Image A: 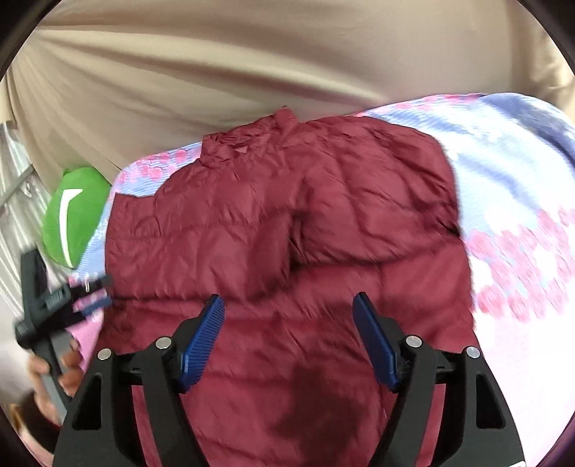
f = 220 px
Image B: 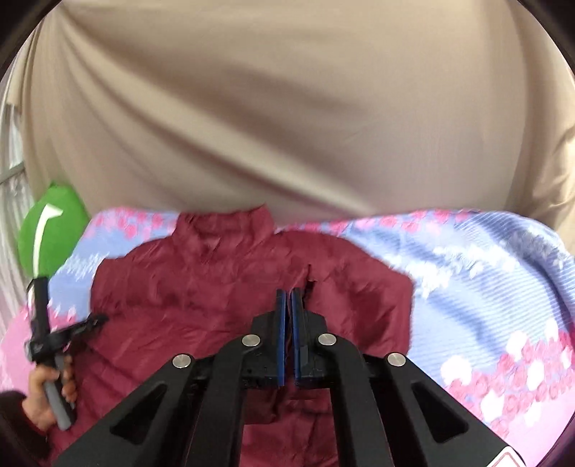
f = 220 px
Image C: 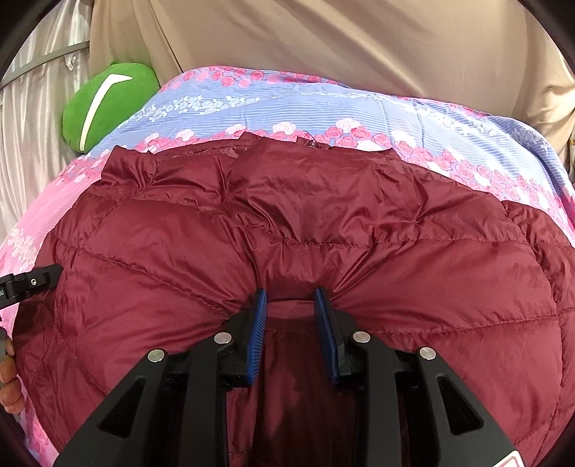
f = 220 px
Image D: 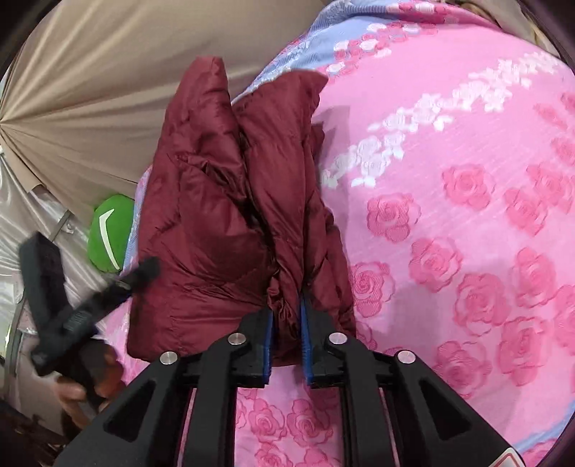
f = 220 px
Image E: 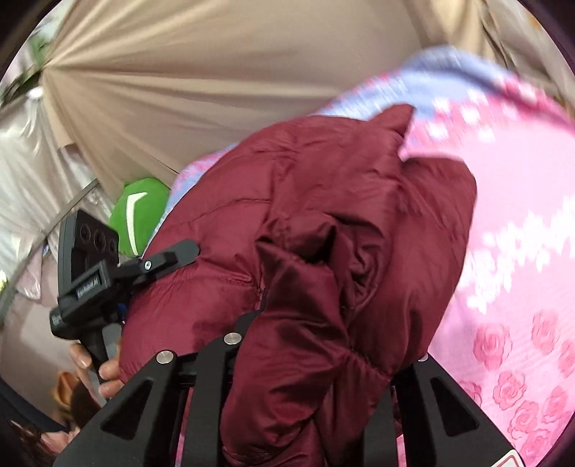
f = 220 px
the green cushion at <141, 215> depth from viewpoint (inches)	31
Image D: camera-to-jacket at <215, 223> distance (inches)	5
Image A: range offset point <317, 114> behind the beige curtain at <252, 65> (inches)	4
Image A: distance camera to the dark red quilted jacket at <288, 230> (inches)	8
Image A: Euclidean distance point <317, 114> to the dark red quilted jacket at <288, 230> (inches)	11
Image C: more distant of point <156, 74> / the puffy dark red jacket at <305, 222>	point <156, 74>
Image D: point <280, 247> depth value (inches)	5
